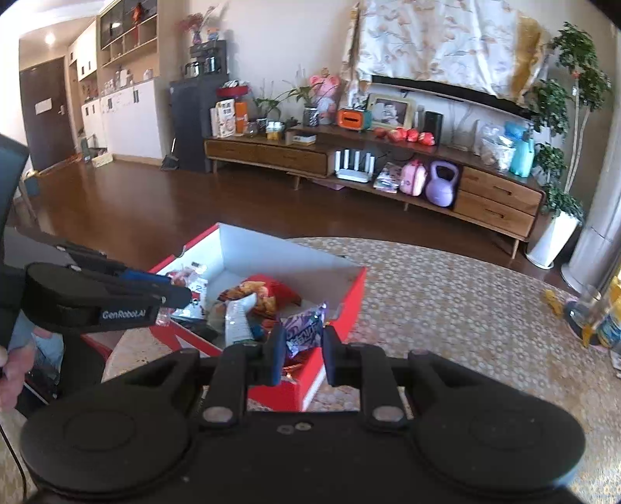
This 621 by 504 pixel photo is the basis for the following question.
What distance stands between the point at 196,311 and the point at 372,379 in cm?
39.6

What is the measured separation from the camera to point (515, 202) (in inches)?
49.82

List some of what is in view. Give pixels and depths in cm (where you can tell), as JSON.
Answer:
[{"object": "purple packet", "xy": [305, 330]}, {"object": "box", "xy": [357, 287], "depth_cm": 38.5}]

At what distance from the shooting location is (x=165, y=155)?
2.636 meters

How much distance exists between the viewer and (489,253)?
147.4 cm

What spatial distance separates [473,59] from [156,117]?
277.2cm

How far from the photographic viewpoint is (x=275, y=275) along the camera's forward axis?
1.641 ft

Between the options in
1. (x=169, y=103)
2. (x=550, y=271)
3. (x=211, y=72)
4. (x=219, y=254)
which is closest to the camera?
(x=219, y=254)

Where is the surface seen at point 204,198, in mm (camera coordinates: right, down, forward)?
(-743, -495, 2029)

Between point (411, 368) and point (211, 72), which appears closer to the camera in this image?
point (411, 368)

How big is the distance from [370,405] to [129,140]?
3.877 m

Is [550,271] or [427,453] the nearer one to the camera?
[427,453]

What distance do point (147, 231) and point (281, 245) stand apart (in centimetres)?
158.0

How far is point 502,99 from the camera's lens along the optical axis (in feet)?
3.879

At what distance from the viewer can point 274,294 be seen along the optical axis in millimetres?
447

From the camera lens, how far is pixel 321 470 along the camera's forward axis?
0.138ft

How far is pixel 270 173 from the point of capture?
2.366 m

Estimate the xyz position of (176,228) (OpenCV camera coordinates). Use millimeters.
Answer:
(-816, -232, 1702)
